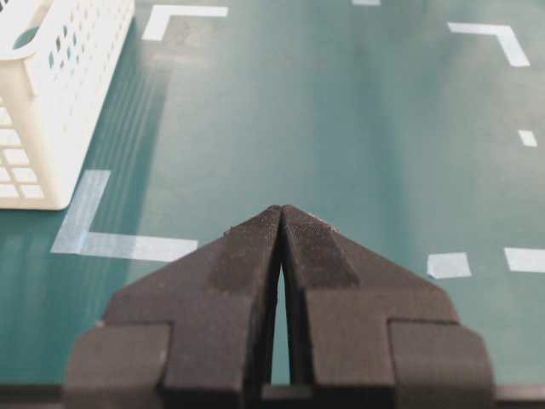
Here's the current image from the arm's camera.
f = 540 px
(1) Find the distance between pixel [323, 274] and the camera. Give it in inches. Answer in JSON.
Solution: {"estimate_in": 3.5}
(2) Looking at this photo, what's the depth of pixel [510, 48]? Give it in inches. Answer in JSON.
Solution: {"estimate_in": 19.5}
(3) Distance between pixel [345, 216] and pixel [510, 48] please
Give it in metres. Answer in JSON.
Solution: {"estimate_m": 0.275}
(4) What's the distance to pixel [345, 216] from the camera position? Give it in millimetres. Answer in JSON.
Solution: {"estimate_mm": 346}
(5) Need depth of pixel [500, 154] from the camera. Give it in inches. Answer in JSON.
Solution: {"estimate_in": 15.6}
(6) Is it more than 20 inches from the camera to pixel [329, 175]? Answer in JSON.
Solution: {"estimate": false}
